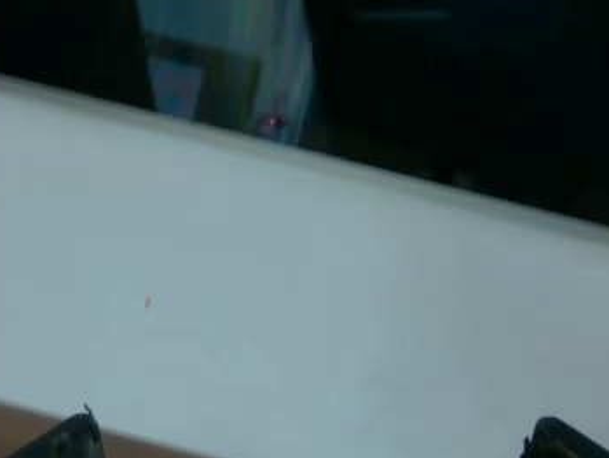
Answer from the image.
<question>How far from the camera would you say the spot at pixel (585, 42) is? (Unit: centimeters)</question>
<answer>62.1 cm.</answer>
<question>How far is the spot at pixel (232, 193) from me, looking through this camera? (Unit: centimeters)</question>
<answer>64.2 cm.</answer>
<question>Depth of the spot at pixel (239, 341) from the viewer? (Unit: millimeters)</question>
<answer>658 mm.</answer>
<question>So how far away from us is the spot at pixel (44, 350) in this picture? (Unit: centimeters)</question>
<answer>67.5 cm.</answer>
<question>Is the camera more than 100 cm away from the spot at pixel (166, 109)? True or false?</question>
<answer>False.</answer>
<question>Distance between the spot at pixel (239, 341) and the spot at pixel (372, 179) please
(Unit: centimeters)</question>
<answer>24.1 cm.</answer>
